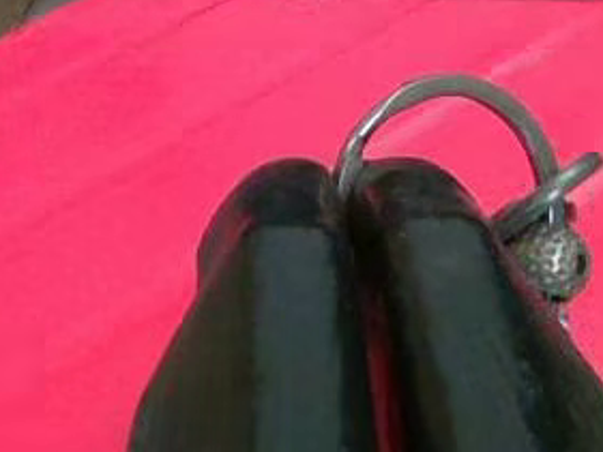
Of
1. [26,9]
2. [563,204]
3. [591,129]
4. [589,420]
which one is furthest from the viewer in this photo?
[26,9]

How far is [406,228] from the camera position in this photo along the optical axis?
74mm

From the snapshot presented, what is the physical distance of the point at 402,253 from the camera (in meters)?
0.071

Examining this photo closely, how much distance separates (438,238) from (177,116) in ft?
0.672

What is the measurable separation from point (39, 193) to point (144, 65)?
0.057m

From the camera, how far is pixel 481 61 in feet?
0.846

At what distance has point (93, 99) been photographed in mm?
279

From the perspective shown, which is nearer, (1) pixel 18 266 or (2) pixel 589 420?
(2) pixel 589 420

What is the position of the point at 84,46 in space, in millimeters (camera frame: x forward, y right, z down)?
(296, -76, -63)

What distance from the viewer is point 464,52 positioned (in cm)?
26.1

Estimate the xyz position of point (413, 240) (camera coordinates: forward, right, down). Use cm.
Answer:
(7.2, 0.9, 0.1)

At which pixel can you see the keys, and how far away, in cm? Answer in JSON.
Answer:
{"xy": [550, 255], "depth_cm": 9.4}

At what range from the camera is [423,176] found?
8.3 centimetres

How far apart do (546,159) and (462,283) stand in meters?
0.051

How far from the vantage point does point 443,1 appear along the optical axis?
274 millimetres

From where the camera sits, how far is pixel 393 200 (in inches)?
3.14

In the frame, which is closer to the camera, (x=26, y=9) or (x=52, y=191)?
(x=52, y=191)

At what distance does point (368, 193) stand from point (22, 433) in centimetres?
15.5
